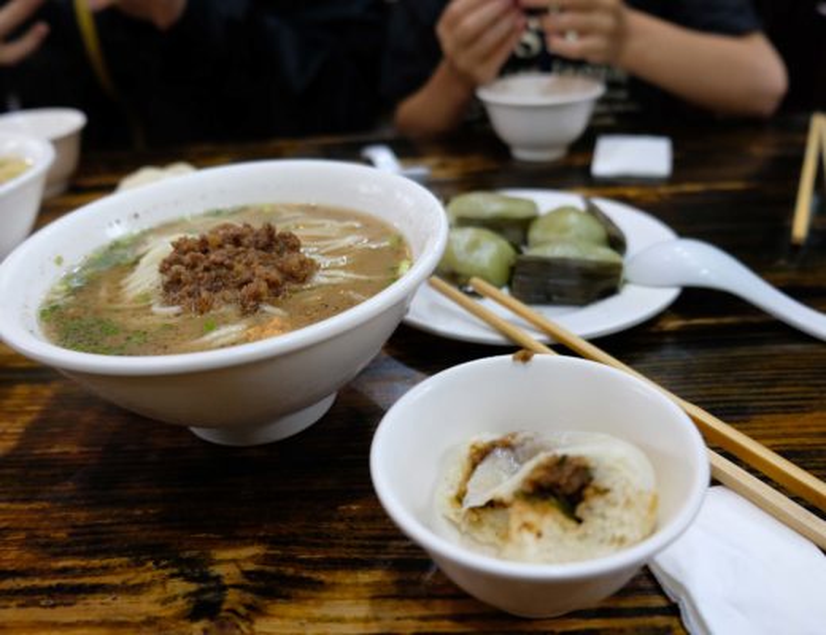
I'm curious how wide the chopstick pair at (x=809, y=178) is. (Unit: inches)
The span of the chopstick pair at (x=809, y=178) from edge to edge is 0.6 inches.
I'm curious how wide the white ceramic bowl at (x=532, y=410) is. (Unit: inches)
The span of the white ceramic bowl at (x=532, y=410) from edge to edge is 3.9 inches.
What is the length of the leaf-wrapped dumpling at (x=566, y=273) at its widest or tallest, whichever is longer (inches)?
The longest side of the leaf-wrapped dumpling at (x=566, y=273) is approximately 2.3 inches.
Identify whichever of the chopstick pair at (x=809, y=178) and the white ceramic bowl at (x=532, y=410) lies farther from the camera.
Between the chopstick pair at (x=809, y=178) and the white ceramic bowl at (x=532, y=410), the greater distance from the camera belongs to the chopstick pair.
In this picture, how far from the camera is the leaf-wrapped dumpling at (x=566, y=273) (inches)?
The leaf-wrapped dumpling at (x=566, y=273) has a depth from the camera of 22.0 inches.
